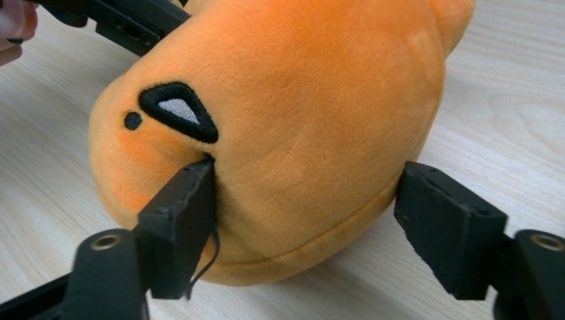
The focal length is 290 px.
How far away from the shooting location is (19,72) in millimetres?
233

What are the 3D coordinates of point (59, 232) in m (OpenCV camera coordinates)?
(-0.128, 0.042, 0.165)

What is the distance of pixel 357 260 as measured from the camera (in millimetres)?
134

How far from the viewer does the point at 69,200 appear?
0.173 metres

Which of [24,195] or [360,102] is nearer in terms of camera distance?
[360,102]

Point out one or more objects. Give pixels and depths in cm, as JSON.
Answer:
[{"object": "plush toy", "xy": [300, 100], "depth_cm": 8.7}]

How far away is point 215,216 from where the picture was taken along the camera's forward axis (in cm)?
8.8

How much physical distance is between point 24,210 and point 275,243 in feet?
0.586

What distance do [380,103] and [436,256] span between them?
0.156 feet

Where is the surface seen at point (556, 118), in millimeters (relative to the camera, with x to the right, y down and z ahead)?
(139, -21, 146)

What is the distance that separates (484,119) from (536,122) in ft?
0.078

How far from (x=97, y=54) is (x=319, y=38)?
0.216 metres

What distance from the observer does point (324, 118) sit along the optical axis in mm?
89

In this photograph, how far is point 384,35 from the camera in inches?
3.59

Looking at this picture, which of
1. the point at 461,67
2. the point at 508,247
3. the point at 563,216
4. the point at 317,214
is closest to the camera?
the point at 508,247

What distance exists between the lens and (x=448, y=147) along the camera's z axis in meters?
0.149

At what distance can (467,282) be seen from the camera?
6.8cm

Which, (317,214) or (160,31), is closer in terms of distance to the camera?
(317,214)
